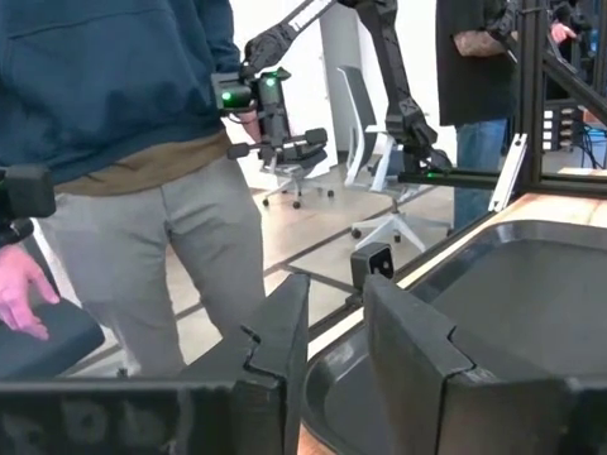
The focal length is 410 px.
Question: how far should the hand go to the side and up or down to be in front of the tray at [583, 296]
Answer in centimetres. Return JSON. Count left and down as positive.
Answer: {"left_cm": -26.9, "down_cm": 15.3}

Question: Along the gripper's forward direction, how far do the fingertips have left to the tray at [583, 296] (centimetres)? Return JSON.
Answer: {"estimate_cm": 26.4}

